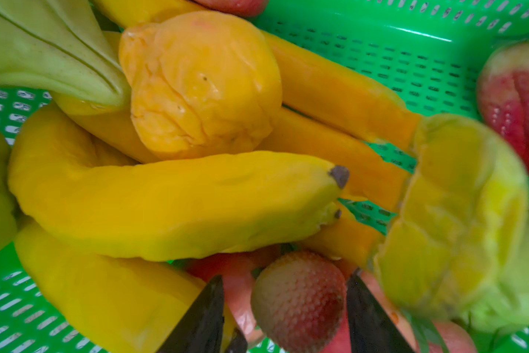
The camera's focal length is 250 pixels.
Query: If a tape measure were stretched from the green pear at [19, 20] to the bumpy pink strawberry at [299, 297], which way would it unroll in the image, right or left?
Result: right
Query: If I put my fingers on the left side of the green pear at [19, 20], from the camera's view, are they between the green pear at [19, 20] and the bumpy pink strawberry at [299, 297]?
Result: no
